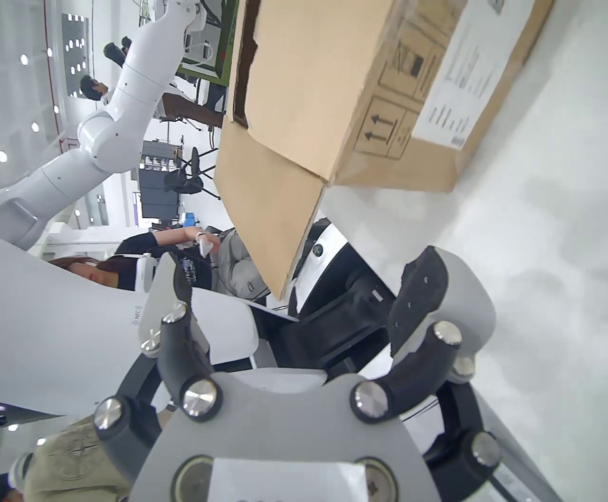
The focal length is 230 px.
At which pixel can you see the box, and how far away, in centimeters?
(342, 95), 13.0 centimeters

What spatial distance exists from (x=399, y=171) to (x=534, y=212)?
0.396 ft

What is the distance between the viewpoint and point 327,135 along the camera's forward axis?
143 millimetres

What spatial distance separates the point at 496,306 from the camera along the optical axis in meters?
0.200

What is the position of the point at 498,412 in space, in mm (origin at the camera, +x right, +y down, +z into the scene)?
(195, 163, 198)

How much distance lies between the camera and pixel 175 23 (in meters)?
0.373

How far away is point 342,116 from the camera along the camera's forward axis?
0.432 feet

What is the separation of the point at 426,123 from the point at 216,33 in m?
2.165

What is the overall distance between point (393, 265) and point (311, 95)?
9.06 inches

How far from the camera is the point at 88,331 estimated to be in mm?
327

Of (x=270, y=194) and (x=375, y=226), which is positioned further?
(x=375, y=226)

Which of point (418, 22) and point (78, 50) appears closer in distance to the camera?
point (418, 22)

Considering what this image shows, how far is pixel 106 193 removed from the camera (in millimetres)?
5033

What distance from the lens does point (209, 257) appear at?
1.064 m

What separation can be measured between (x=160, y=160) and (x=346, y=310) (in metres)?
5.822

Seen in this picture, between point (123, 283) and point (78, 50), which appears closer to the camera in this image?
point (123, 283)

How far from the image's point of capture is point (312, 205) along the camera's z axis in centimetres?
16.3

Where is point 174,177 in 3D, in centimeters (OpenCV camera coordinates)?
(-171.7, -92.3, 308.7)
